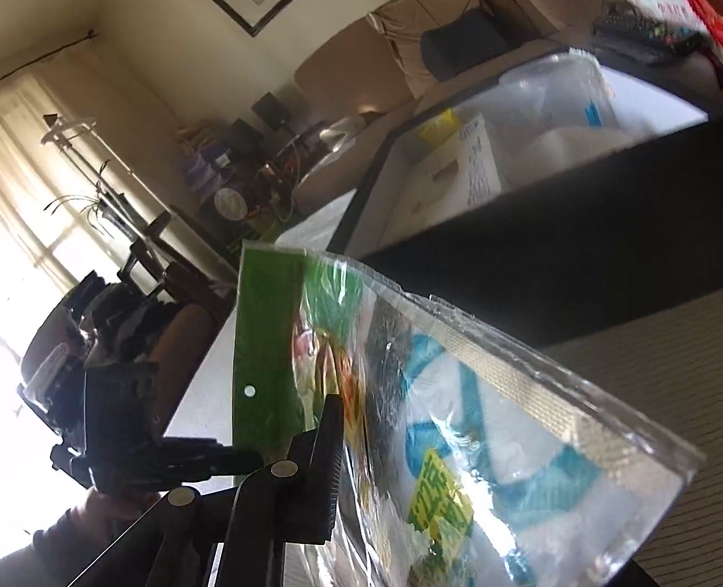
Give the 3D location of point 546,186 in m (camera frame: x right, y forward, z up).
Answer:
(0.080, 0.128, 0.048)

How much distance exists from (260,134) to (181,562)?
7.191ft

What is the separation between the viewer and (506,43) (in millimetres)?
943

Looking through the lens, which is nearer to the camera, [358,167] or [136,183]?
[358,167]

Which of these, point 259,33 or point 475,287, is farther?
point 259,33

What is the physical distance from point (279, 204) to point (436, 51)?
965 mm

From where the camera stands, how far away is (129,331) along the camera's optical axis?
1.04 meters

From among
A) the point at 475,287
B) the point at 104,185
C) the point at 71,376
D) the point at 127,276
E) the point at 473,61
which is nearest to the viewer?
the point at 475,287

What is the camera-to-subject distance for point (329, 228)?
2.238 ft

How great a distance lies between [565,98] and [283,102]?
189.5 centimetres

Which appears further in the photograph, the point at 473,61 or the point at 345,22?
the point at 345,22

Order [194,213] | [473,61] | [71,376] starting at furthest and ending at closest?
[194,213]
[473,61]
[71,376]

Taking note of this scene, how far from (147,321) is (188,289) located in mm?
208

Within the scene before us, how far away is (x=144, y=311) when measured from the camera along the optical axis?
110.6 centimetres

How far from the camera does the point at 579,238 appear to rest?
0.14 m

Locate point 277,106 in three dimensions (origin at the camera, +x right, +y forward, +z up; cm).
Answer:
(-48.0, 171.0, 108.3)

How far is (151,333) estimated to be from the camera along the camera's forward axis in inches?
42.94

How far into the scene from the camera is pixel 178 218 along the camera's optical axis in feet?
4.69

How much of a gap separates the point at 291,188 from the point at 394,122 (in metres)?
0.53

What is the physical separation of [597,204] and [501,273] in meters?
0.06

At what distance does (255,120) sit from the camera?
1.86m

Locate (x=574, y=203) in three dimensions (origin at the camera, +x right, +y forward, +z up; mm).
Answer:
(95, 128, 42)

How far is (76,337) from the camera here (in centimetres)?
99.6
